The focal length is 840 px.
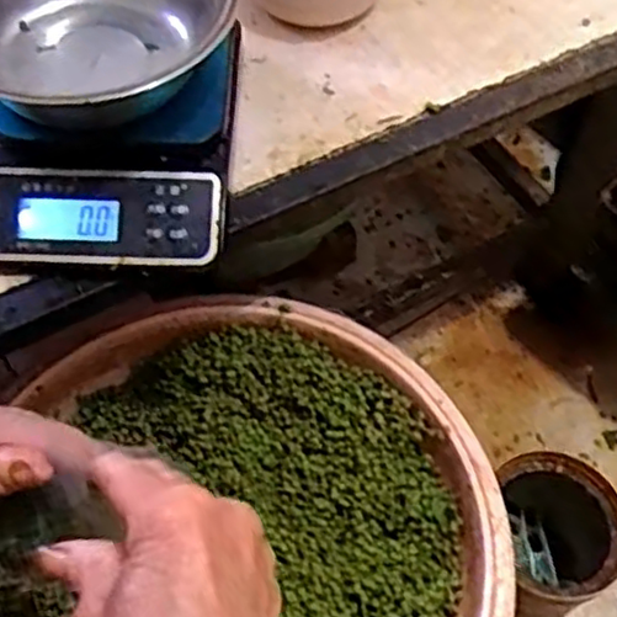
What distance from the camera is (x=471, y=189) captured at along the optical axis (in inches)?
44.61

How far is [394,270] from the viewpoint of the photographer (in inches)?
42.24

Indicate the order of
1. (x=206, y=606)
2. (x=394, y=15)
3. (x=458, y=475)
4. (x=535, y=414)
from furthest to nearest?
(x=535, y=414) → (x=394, y=15) → (x=458, y=475) → (x=206, y=606)

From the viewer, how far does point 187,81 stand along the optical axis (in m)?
0.512

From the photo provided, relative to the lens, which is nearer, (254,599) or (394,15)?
(254,599)

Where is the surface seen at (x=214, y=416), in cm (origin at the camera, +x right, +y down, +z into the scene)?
(-7.0, 8.1, 63.3)

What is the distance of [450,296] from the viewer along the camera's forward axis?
1.053m

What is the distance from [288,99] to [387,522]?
1.019 feet

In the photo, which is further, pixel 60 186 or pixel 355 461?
pixel 355 461

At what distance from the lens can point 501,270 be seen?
3.372 feet

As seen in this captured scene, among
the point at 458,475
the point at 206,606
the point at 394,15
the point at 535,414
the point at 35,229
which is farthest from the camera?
the point at 535,414

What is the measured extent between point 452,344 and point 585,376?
160 mm

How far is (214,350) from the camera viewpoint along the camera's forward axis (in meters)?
0.647

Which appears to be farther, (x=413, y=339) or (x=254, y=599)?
(x=413, y=339)

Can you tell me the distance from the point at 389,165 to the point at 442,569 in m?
0.283

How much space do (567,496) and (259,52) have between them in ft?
1.771

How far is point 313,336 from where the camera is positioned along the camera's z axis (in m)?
0.650

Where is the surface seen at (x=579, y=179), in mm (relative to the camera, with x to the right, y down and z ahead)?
(297, -142, 929)

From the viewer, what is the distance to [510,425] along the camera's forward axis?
956mm

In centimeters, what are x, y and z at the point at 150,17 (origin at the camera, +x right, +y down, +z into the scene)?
(-10.5, -19.4, 56.3)

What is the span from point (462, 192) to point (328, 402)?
1.902 ft

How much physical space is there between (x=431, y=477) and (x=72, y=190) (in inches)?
12.67

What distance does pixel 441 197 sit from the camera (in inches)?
44.30
